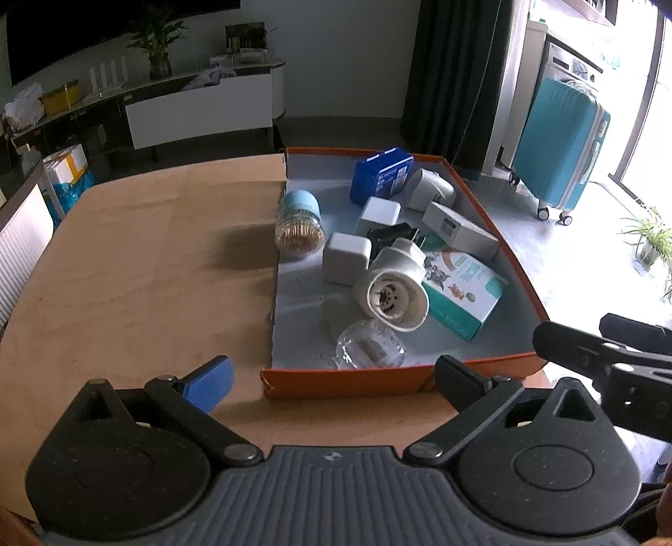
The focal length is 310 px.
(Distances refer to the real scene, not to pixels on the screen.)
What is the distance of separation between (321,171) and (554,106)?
124.4cm

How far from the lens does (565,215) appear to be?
3.668ft

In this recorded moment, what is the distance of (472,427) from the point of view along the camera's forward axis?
2.69 inches

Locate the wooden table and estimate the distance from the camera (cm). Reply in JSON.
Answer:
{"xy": [126, 261], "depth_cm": 30.0}

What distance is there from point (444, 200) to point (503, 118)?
1.134 meters

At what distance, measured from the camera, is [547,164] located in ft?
3.397

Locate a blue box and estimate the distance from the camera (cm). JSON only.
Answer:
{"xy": [380, 174], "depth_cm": 33.7}

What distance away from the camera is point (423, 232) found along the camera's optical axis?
346mm

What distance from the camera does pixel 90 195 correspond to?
0.405 metres

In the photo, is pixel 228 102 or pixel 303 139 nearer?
pixel 228 102

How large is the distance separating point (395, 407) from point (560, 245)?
4.035 feet

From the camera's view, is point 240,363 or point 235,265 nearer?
point 240,363

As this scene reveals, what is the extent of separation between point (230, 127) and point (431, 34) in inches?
40.15

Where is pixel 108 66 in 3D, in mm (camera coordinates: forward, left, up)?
(934, 1107, 1085)

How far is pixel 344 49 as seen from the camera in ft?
4.060

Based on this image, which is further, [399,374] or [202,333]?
[202,333]

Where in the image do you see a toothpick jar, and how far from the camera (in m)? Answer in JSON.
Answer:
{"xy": [299, 223], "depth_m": 0.287}

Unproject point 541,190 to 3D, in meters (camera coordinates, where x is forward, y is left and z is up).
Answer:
(1.101, -0.895, 0.423)

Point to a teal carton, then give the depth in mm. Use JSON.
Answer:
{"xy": [462, 290], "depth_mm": 252}

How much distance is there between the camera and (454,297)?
0.247 meters

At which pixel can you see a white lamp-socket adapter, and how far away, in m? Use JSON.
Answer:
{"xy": [393, 290], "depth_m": 0.231}

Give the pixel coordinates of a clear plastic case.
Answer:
(370, 351)

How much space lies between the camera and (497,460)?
0.173 ft
